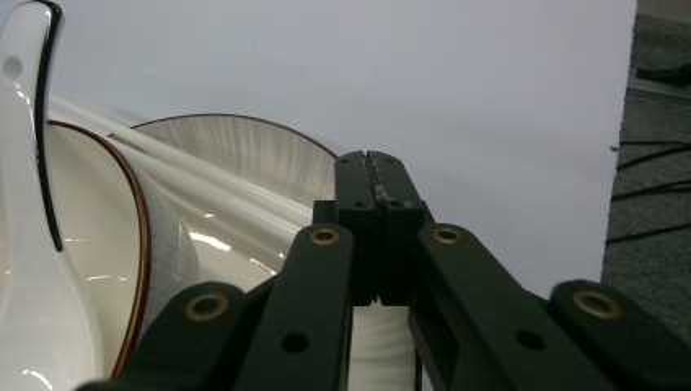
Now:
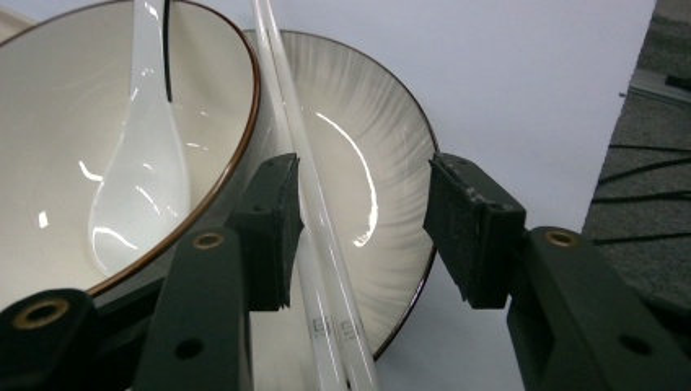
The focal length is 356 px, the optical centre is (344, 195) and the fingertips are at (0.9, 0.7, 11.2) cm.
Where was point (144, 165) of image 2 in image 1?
[35, 319]
